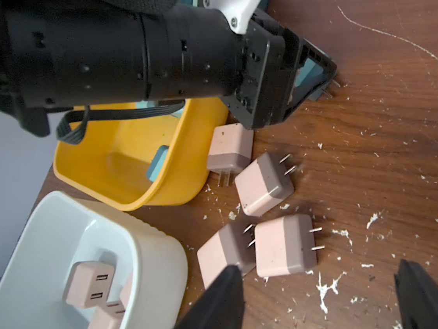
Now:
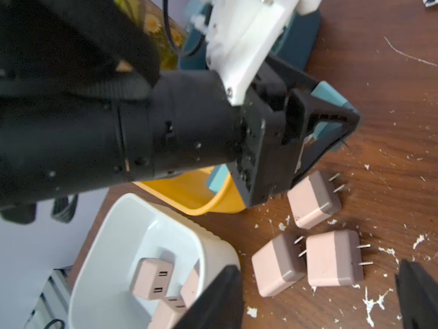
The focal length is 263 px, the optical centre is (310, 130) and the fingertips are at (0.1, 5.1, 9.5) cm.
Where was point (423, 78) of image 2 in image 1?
[377, 48]
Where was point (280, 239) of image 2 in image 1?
[227, 229]
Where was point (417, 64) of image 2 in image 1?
[370, 34]
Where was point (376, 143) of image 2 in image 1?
[329, 120]
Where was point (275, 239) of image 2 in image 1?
[221, 230]
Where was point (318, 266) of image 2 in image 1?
[267, 255]
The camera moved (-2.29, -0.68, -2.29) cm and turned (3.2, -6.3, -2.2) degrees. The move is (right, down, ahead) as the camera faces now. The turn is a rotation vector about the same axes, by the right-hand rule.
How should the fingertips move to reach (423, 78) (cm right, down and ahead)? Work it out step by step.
In image 1: (377, 48)
Lens distortion: small, but non-square pixels can throw off triangulation
Estimated depth: about 29.1 cm
Right of the camera: about 12.5 cm
Down from the camera: about -5.3 cm
From the fingertips = (right, down, depth) - fingertips = (12.5, -5.3, 29.1) - (0.1, 5.1, 9.5) = (12.4, -10.4, 19.6) cm
Would closing now pinch that exact spot? no
